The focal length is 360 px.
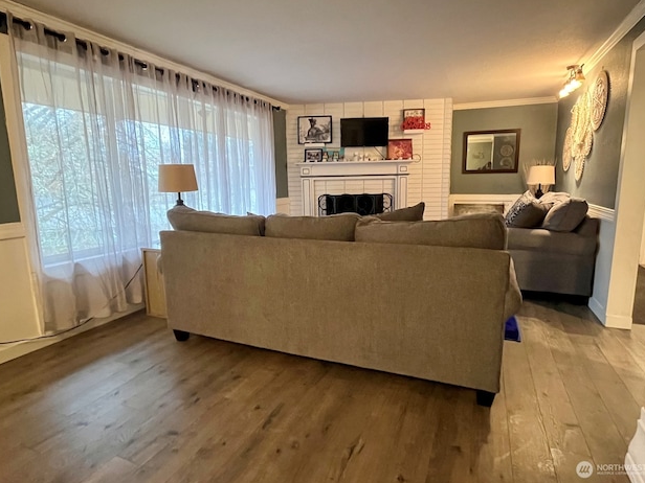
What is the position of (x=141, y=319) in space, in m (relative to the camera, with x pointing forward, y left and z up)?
(3.14, 1.56, -0.67)

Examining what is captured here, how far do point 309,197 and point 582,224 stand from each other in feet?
12.2

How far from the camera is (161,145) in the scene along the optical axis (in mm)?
3432

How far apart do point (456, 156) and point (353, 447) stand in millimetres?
5565

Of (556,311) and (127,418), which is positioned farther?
(556,311)

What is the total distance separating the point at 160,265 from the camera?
2.66 meters

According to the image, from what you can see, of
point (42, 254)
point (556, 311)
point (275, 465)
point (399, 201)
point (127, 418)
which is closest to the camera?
point (275, 465)

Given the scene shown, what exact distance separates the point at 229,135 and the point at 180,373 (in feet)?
9.98

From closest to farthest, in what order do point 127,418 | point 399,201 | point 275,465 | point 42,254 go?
point 275,465 → point 127,418 → point 42,254 → point 399,201

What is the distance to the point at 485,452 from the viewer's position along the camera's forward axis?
1521 millimetres

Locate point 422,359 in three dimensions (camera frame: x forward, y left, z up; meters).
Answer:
(1.94, -0.53, -0.63)

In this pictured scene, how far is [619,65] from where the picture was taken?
2.94 meters

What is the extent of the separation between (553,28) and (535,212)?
61.3 inches

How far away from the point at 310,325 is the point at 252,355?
531mm

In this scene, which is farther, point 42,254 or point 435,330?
point 42,254

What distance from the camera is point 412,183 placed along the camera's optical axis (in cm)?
571

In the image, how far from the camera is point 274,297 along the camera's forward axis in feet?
7.39

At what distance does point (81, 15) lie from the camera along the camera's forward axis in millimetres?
2548

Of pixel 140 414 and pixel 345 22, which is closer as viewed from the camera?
pixel 140 414

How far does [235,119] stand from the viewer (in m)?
4.47

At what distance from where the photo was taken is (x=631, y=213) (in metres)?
2.69

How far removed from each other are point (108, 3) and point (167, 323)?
2337mm

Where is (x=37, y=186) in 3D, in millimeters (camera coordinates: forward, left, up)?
(2503, 1973, 381)
